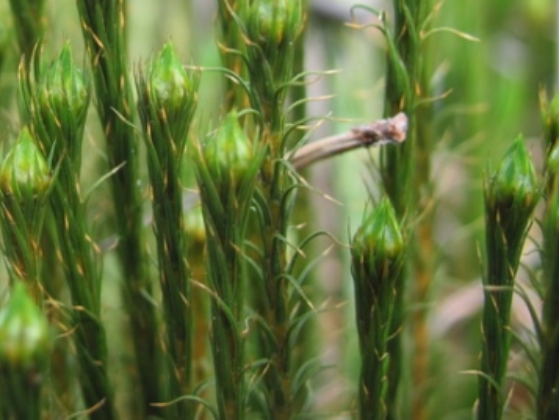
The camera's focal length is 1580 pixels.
Operator: What's the camera depth reading for the slender green stalk at (414,76)?
(A) 0.199 m
(B) 0.305 m
(C) 0.085 m
(D) 0.131 m
Robot: D
Operator: From this vantage point, how far off is the dry brown stick?
(A) 0.132 m
(B) 0.228 m
Robot: A
Operator: How far from the dry brown stick at (353,140) is the slender green stalk at (414,76), in m?
Robot: 0.007 m.
